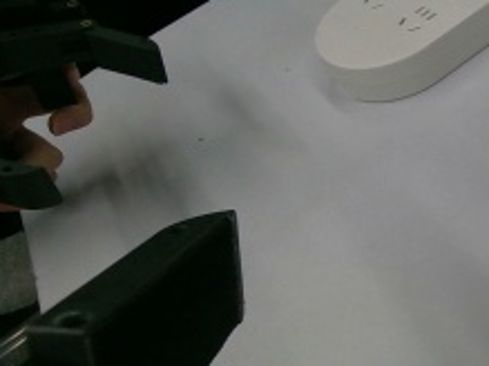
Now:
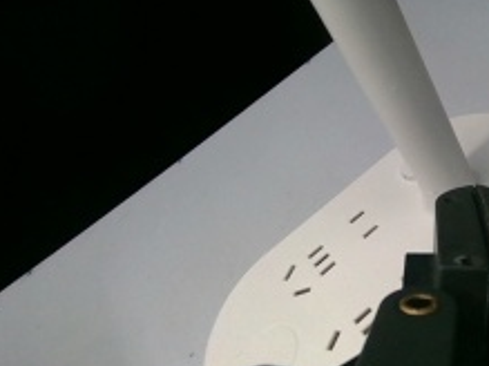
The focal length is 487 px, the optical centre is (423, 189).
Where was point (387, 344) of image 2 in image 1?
on the gripper
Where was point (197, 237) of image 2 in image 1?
[275, 15]
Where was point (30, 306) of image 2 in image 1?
hidden
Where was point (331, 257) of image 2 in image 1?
out of view
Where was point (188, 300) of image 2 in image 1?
[276, 45]
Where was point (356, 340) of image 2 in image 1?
[416, 19]
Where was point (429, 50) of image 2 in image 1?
out of view
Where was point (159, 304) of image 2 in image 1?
[253, 50]
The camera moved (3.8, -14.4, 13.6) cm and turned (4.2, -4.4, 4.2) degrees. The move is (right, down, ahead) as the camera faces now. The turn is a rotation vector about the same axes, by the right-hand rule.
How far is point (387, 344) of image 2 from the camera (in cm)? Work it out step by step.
In image 1: it moves with the camera, so can't triangulate
Depth ≈ 6.1 cm
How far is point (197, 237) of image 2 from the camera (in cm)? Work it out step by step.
In image 1: (275, 15)
Lens distortion: small
Without the rotation = (275, 15) rotated by (-4.2, 4.4, -4.2) degrees = (307, 67)
Disparity in y = 67 - 237 = -170 px
Pixels from centre = 67 - 189 = -122 px
Depth = (focal length * move down - pixels from centre * move ahead) / disparity = (487 * (-14.4) - (-122) * 13.6) / (-170) = (-7012.8 - (-1659.2)) / (-170) = -5353.6 / (-170) = 31.5 cm
